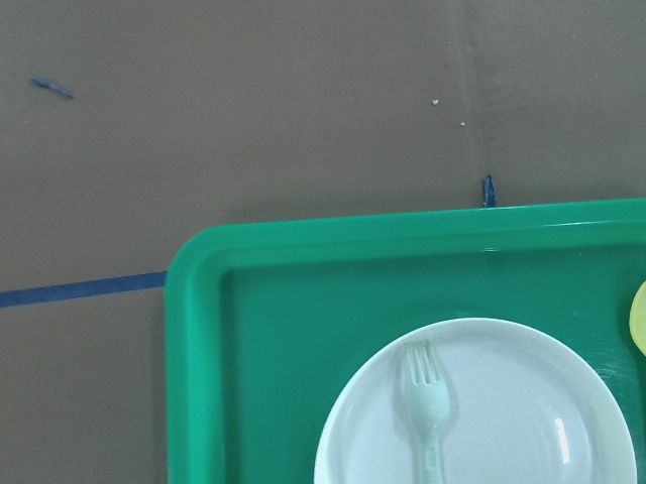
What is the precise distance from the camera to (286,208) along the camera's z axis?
0.30 metres

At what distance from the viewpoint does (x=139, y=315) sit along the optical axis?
0.977ft

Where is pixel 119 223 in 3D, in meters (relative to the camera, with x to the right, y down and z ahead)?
(-0.131, -0.013, 0.301)

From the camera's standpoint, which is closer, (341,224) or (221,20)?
(341,224)

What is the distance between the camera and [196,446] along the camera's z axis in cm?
26.1

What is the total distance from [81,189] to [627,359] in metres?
0.36

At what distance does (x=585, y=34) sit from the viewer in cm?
31.0

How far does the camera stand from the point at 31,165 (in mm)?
304

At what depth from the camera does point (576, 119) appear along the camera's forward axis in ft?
1.01

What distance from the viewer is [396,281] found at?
0.30 m

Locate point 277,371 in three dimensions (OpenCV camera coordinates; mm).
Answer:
(-29, 80, 293)

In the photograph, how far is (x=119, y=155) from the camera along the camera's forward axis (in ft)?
1.00

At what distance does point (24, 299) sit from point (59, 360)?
1.76 inches

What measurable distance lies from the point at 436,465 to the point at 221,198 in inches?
8.28

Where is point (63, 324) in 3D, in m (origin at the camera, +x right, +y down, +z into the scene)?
(-0.165, 0.051, 0.298)

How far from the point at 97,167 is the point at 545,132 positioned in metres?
0.29

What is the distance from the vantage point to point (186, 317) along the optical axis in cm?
26.4

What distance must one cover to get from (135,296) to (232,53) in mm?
171

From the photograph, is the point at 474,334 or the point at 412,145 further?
the point at 412,145

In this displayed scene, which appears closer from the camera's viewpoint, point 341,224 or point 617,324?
point 341,224

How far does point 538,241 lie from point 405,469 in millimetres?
161
